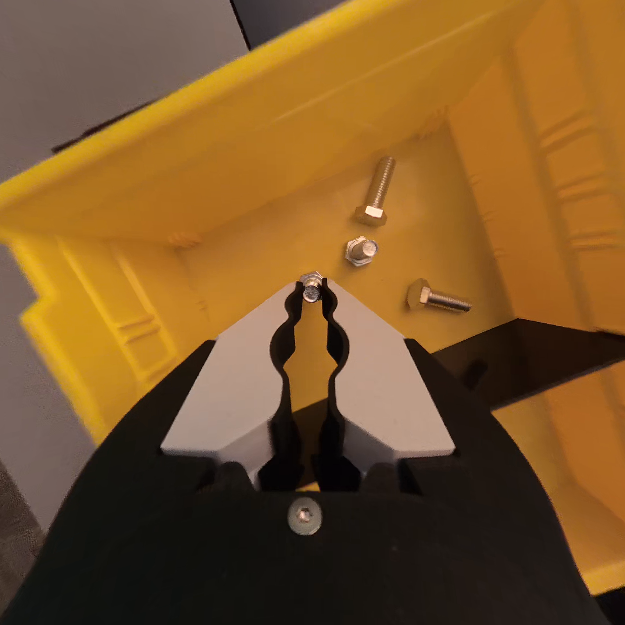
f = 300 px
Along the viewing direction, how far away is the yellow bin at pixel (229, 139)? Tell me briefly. Maybe 10.6 cm.
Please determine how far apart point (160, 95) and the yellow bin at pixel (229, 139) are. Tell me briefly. ~11.5 cm
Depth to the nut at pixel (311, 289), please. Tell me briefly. 14.0 cm from the camera.
